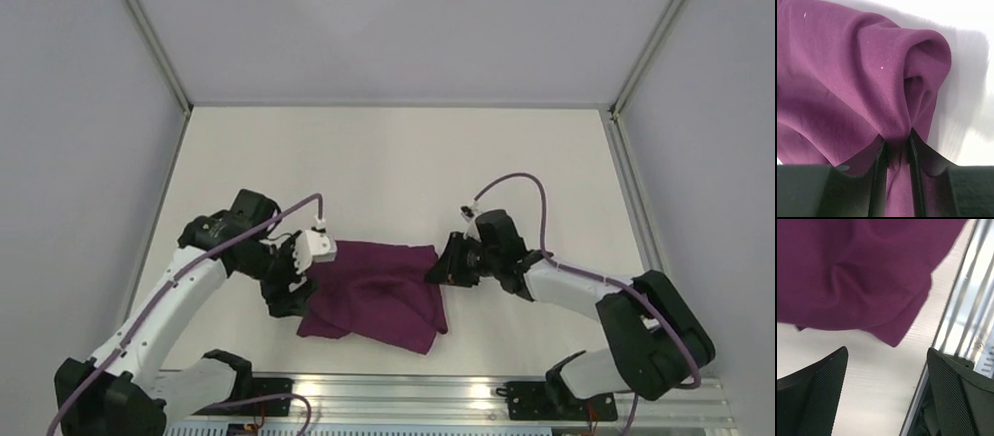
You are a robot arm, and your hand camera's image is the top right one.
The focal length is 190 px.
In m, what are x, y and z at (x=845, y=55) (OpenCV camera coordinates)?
(-0.029, -0.038, 0.137)

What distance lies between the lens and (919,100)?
132mm

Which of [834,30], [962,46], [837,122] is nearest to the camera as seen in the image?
[962,46]

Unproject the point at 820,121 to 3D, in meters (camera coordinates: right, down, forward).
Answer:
(-0.062, 0.013, 0.187)

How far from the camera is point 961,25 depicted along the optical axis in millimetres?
121

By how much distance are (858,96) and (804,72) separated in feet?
0.341

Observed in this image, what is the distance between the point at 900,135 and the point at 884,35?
0.067 meters

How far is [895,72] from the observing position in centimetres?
11.7

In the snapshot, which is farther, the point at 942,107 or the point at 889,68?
the point at 942,107

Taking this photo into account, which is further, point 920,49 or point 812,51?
point 812,51

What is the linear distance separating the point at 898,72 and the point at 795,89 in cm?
15.6

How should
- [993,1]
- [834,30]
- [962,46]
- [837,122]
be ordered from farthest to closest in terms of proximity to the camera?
[837,122]
[834,30]
[962,46]
[993,1]

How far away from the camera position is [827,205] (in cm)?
3.2

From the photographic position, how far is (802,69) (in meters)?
0.208

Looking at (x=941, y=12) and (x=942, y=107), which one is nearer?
(x=941, y=12)

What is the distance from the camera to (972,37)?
4.65 inches

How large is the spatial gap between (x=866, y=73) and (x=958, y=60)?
2.60 inches

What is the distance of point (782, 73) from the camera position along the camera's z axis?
237 mm

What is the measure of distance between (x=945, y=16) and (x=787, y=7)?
156mm

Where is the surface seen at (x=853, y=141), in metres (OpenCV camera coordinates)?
(-0.027, 0.029, 0.168)

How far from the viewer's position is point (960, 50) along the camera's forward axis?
12.7 cm

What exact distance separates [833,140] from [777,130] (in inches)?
3.92

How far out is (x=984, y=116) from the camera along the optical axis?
12.7 centimetres
